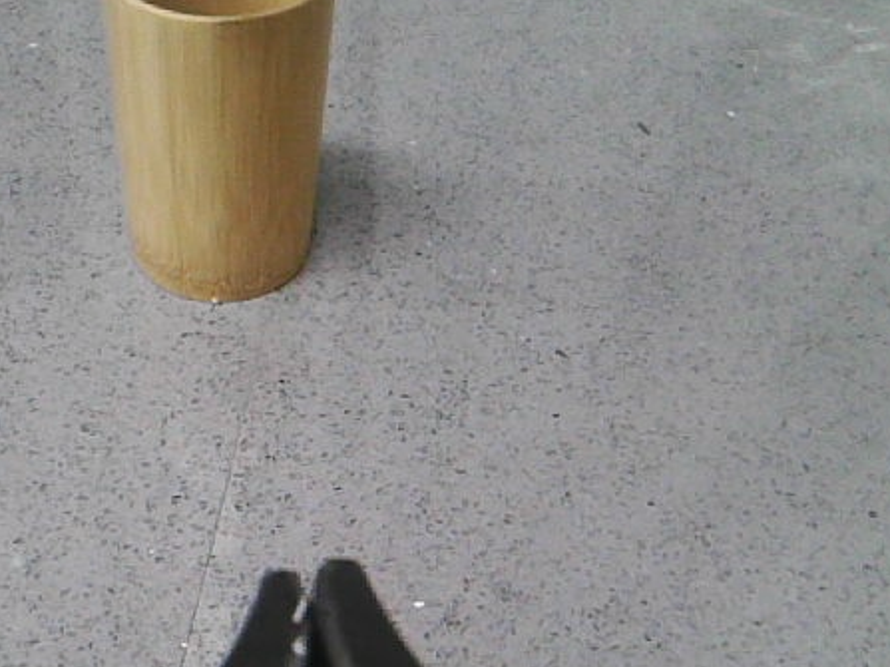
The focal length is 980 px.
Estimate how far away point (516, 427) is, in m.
0.379
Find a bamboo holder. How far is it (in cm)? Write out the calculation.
Pixel: (200, 128)
Endpoints: (116, 109), (321, 109)
Size in pixels = 321 - 116 = 205 px
True size: about 7.6 cm
Depth = focal length * true size / size in pixels = 980 * 7.6 / 205 = 36.3 cm
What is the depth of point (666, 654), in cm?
32.3
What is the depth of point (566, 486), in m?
0.363
